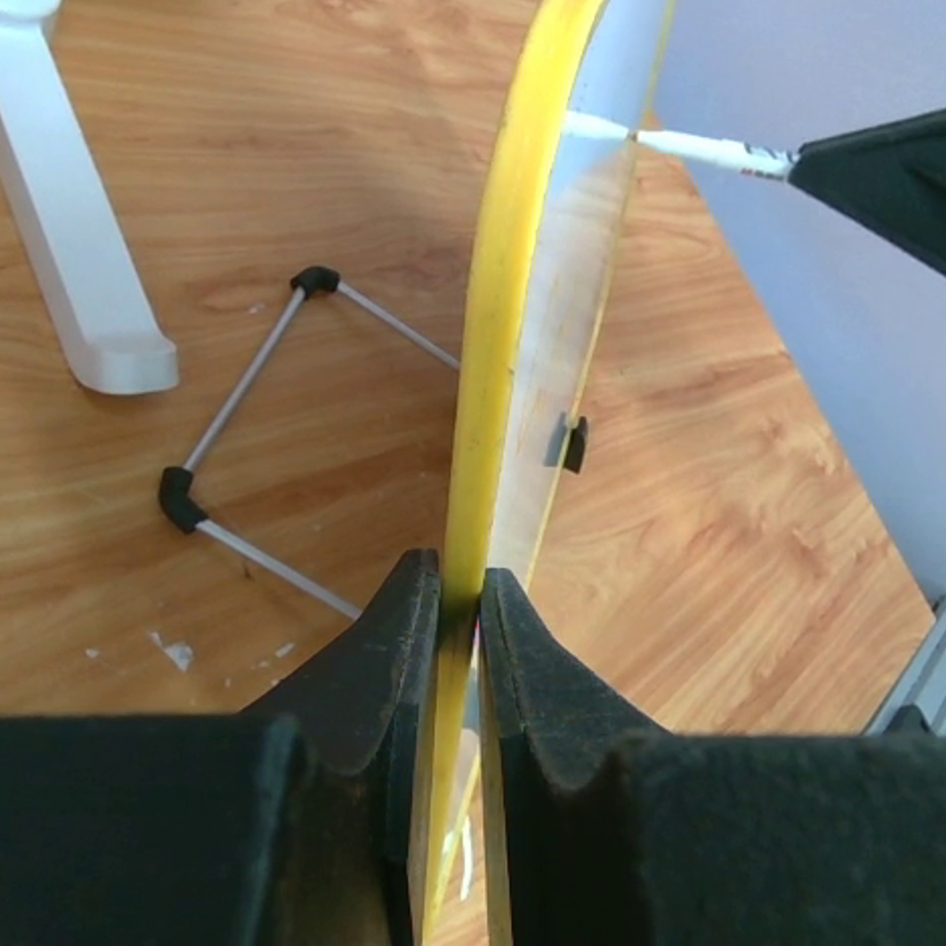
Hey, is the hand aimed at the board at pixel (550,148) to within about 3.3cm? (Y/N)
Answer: N
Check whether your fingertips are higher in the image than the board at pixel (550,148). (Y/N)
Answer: N
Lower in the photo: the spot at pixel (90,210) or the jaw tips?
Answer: the jaw tips
